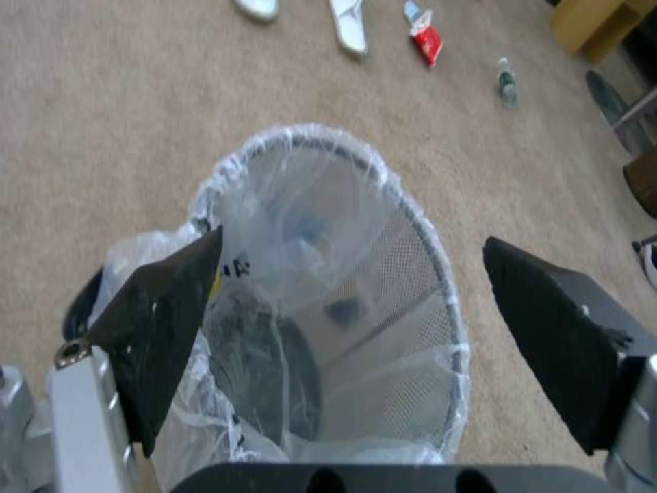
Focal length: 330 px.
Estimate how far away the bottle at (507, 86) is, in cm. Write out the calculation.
True span ≈ 16.4 cm
Endpoints: (502, 57), (511, 106)
Span in pixels = √((511 - 502)² + (106 - 57)²) = 50 px
Depth = focal length · true span / span in pixels = 330 · 16.4 / 50 = 108.2 cm
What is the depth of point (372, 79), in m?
0.81
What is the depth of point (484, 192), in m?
0.86
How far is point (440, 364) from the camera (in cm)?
27.8
